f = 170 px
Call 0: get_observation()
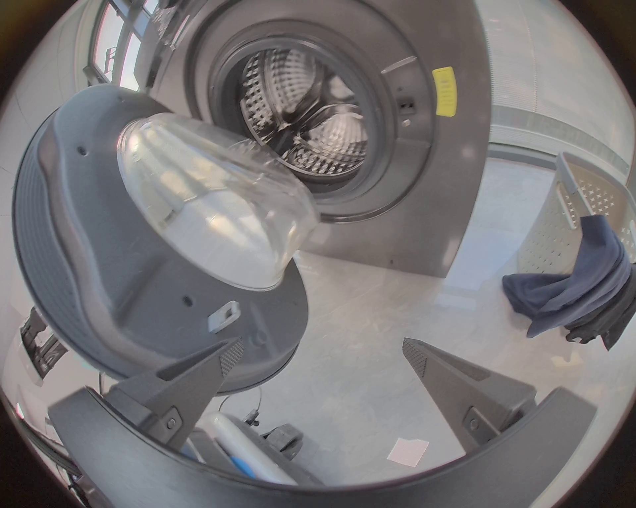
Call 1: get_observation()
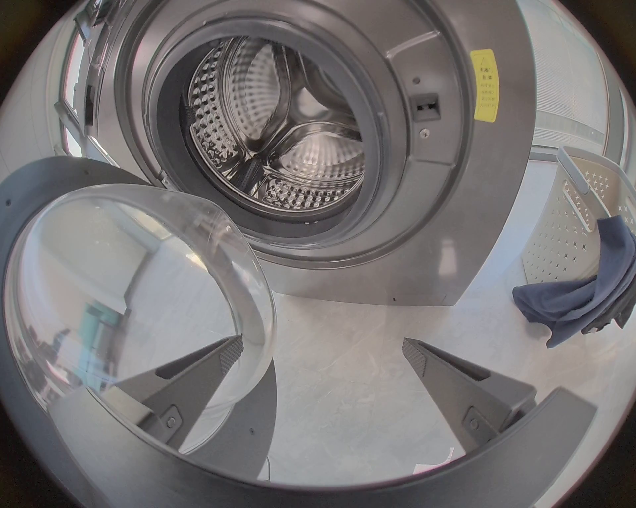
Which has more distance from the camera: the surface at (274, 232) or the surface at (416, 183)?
surface at (274, 232)
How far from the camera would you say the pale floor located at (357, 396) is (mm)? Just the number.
358
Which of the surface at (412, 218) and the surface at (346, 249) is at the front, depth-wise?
surface at (412, 218)
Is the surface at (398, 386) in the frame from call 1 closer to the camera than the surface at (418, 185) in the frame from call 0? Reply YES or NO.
NO
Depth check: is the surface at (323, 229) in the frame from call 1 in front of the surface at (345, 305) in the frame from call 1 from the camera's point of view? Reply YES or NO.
YES
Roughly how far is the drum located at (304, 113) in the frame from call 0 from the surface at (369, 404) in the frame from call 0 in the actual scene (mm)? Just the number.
871
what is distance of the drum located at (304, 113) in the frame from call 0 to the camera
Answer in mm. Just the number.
451
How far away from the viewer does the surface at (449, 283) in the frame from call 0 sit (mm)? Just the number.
429
